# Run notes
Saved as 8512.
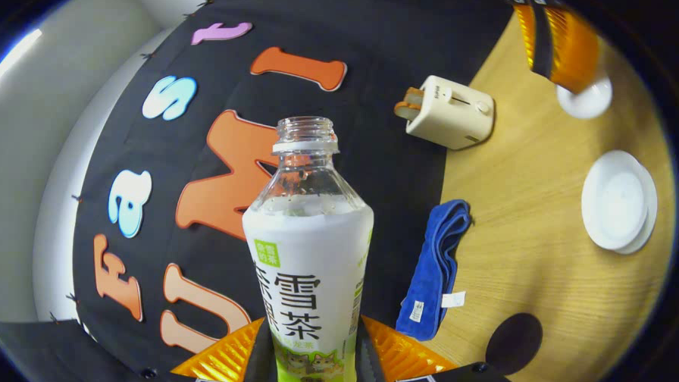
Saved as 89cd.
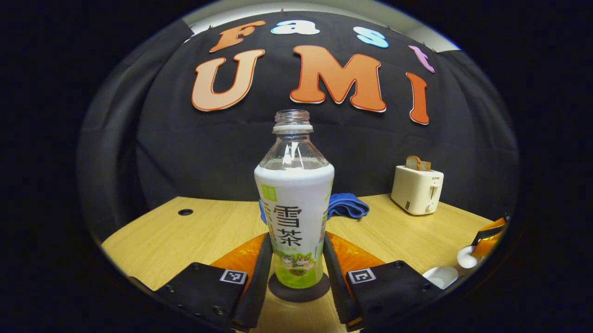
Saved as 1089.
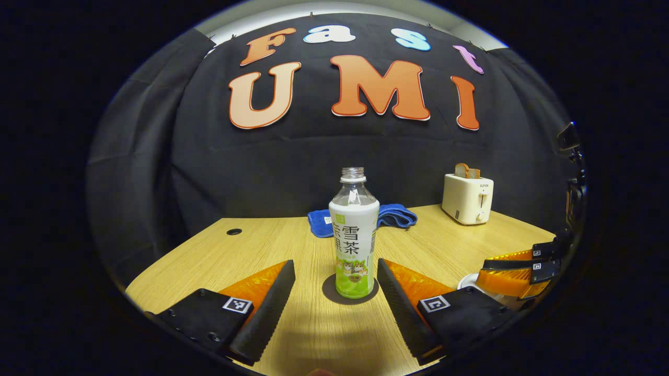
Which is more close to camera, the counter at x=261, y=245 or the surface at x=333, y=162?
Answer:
The counter at x=261, y=245
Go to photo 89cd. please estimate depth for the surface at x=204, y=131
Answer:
Roughly 425 millimetres
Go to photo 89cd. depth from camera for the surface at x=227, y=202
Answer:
Roughly 481 millimetres
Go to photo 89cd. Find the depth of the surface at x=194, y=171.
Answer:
Roughly 453 millimetres
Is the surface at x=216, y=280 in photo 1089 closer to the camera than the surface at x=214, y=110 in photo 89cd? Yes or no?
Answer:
Yes
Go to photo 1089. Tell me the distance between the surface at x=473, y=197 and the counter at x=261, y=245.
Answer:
Roughly 613 millimetres
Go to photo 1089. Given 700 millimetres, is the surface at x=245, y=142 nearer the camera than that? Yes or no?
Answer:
Yes
